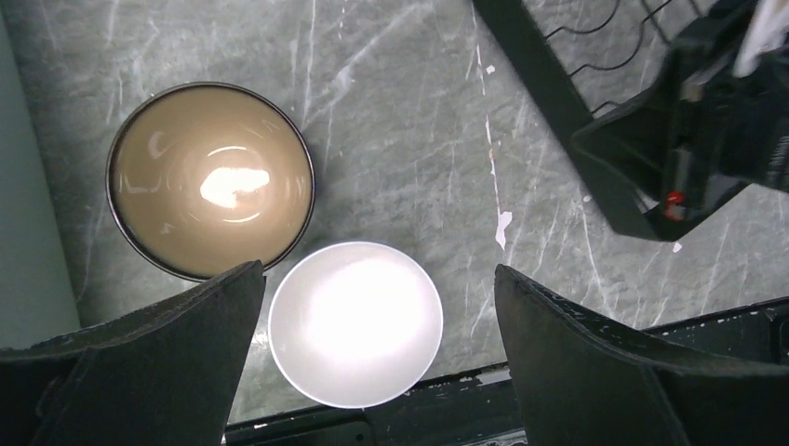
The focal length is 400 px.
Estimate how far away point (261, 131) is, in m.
0.274
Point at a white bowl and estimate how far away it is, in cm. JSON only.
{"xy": [354, 316], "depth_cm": 32.8}
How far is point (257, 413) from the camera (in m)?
0.333
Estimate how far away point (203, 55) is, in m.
0.298
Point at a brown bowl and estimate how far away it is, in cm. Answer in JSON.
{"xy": [212, 176], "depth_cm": 29.6}
